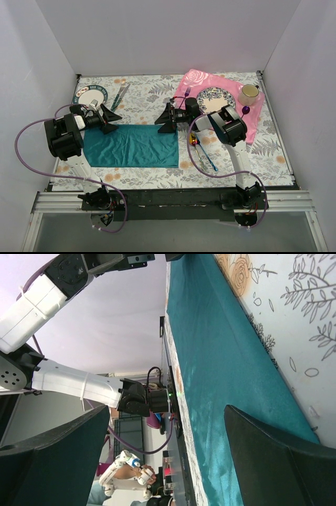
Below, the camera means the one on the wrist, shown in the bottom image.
viewer distance to the napkin located at (220, 359) = 19.3 cm.
TCP lateral offset to the napkin located at (220, 359) = 5.0 cm right.
